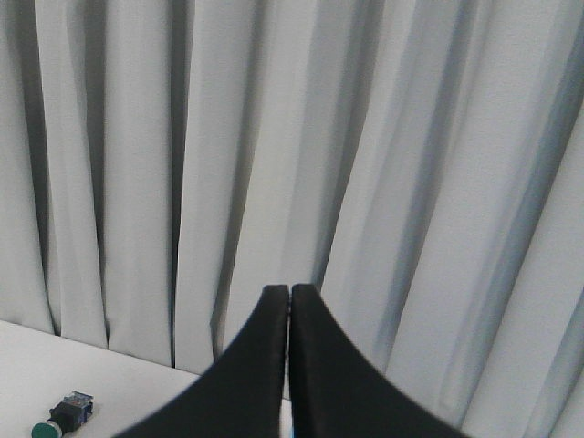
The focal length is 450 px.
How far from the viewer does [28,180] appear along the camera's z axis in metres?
0.686

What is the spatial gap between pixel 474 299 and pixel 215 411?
1.931ft

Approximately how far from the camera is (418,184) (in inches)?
22.62

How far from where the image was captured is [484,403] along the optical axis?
2.074ft

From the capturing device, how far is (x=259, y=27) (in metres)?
0.560

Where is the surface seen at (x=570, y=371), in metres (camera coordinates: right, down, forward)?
(0.378, 0.219, 0.608)

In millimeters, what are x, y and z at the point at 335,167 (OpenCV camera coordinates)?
(61, -54, 593)

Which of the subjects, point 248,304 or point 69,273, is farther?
point 69,273

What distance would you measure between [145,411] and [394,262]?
16.46 inches

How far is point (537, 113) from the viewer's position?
51.1 cm

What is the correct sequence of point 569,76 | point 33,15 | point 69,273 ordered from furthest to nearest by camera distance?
point 69,273
point 33,15
point 569,76

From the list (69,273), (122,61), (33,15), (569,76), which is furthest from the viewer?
(69,273)

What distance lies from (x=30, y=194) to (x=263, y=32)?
43.6 centimetres

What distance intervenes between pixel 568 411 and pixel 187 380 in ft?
1.825

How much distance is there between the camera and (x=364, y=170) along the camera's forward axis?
55.6 cm

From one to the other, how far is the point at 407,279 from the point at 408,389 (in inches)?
6.33

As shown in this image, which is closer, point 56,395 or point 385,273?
point 385,273

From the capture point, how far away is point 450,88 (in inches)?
21.57

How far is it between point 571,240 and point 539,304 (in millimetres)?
89

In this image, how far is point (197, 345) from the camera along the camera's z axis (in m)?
0.713

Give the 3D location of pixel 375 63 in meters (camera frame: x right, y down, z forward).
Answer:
(0.104, -0.174, 0.542)

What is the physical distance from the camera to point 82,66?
1.935 feet
